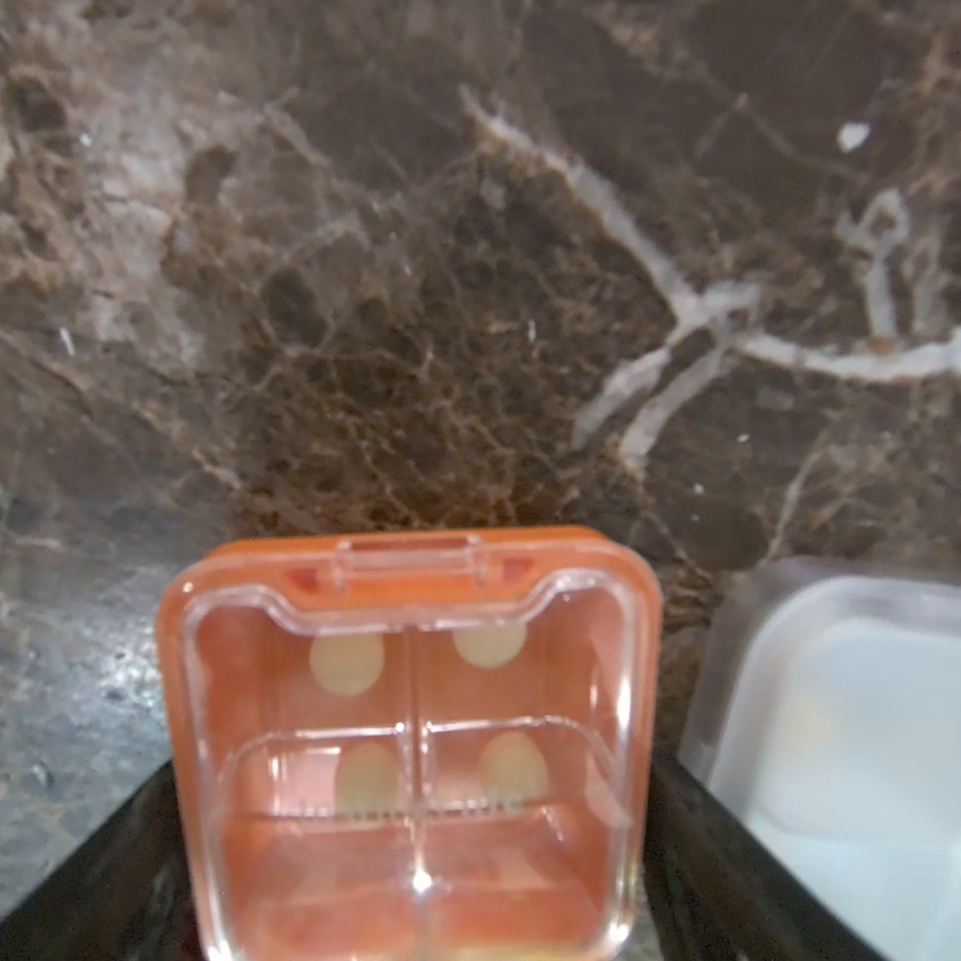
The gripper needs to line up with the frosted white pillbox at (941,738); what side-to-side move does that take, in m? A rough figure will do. Right by 0.08 meters
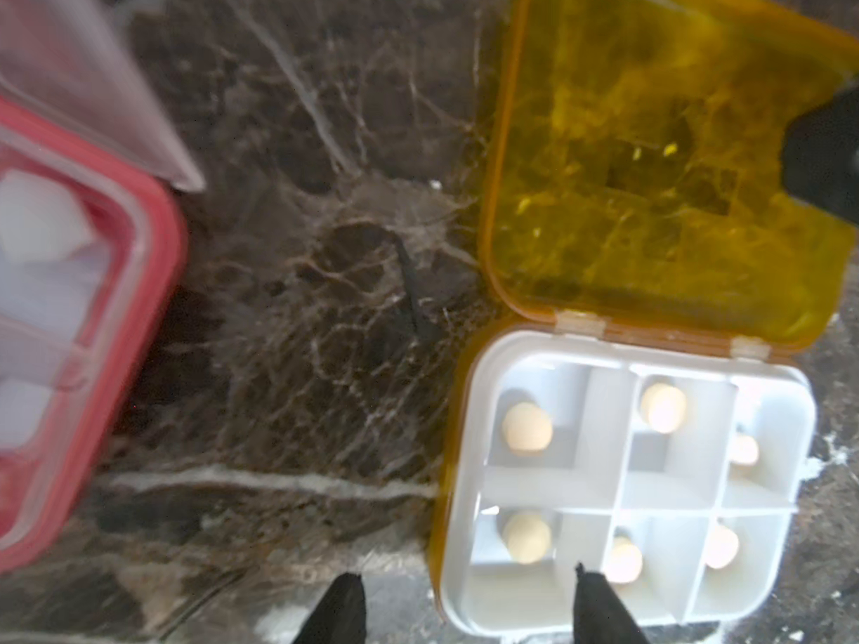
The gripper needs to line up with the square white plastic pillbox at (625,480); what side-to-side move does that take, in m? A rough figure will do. Right by 0.03 meters
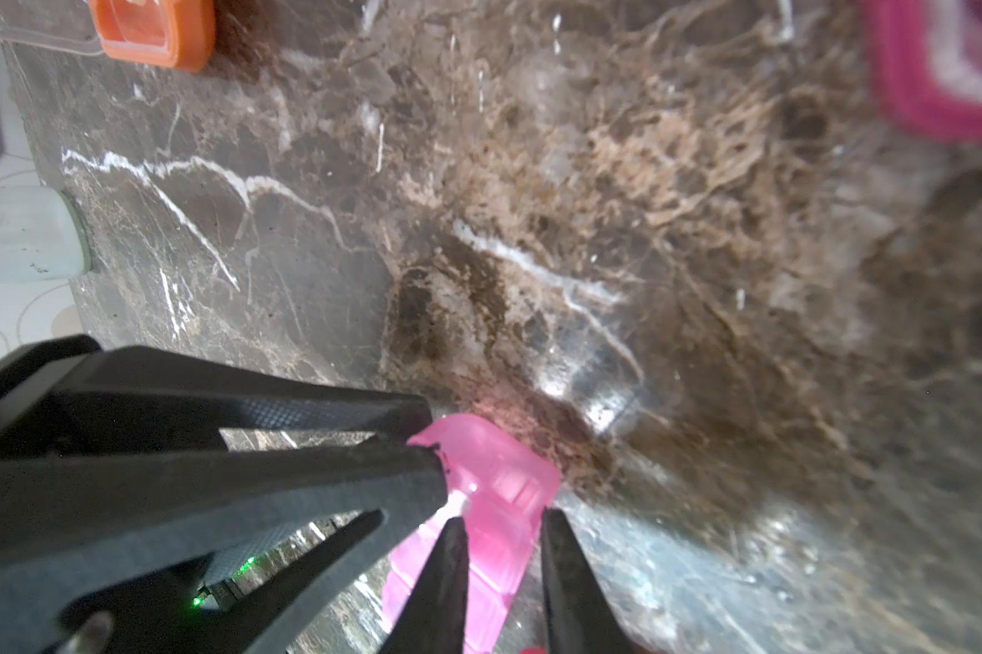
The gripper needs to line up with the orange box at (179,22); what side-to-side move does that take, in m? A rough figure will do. Left by 0.10 meters
